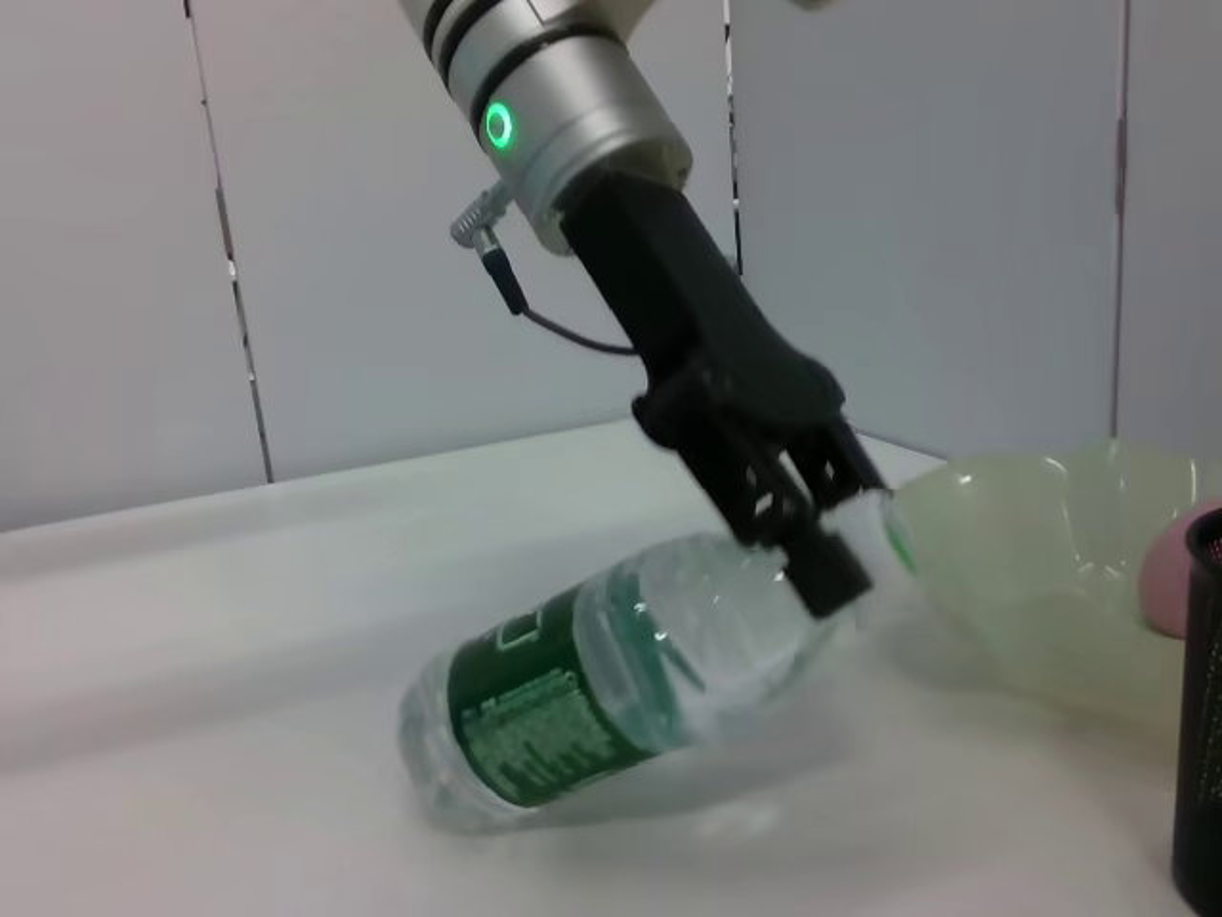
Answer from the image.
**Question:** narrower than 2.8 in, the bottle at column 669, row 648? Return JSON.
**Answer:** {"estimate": true}

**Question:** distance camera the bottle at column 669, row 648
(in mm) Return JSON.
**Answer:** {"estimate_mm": 337}

